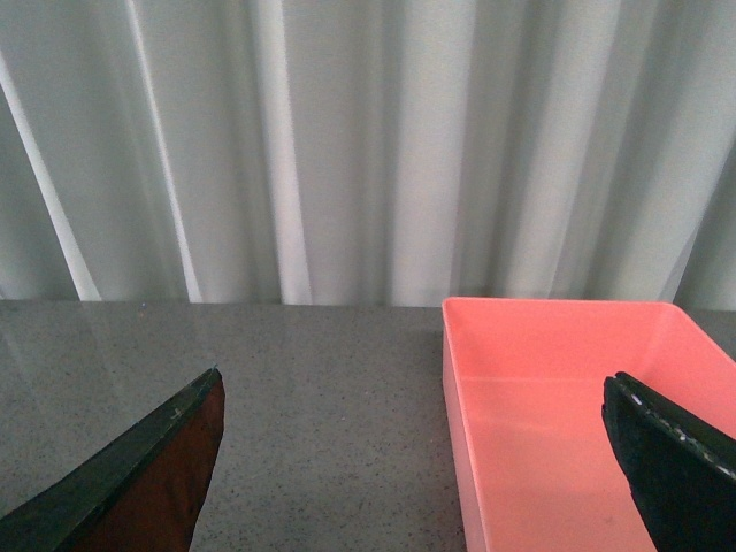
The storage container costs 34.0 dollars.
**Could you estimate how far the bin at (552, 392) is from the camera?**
518 mm

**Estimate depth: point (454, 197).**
585 mm

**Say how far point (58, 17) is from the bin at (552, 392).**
695 mm

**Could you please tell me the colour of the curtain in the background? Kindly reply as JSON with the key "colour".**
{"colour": "grey"}

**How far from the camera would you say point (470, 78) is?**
517 mm

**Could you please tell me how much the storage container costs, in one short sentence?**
The storage container costs 34.0 dollars.

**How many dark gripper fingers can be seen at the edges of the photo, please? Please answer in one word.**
Two

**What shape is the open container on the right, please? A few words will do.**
Rectangular with rounded corners

